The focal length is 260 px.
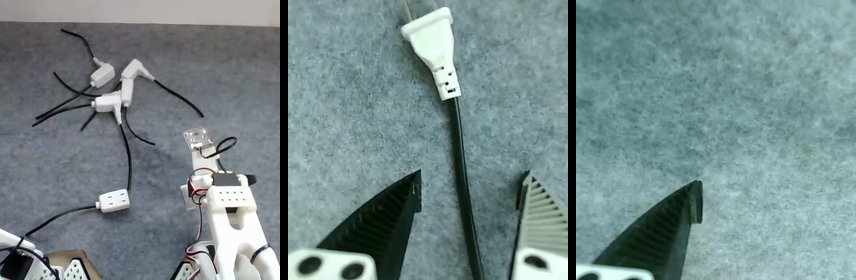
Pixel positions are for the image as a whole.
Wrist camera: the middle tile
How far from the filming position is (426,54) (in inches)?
4.95

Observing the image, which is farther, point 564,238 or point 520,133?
point 520,133

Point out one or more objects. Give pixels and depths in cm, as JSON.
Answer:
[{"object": "carpet", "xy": [316, 87], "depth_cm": 15.6}, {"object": "white plug", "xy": [430, 40], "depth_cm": 12.5}]

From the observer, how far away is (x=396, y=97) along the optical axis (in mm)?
144

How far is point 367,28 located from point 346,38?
1.4cm

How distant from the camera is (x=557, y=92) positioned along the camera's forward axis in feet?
0.407

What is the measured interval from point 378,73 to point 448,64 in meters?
0.043

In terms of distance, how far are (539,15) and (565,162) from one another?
71 millimetres

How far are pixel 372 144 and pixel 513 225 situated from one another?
87mm

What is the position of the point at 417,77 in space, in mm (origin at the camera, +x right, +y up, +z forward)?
(-5, 33, 140)

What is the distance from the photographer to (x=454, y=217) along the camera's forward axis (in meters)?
0.143

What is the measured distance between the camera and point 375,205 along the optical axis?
10.4 centimetres

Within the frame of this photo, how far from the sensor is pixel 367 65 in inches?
5.77

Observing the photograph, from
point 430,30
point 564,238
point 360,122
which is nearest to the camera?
point 564,238

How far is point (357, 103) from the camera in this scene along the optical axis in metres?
0.150

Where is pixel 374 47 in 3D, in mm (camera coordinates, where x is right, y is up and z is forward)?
(-29, 51, 145)

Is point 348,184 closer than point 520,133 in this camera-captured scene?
No

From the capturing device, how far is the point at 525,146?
131 mm
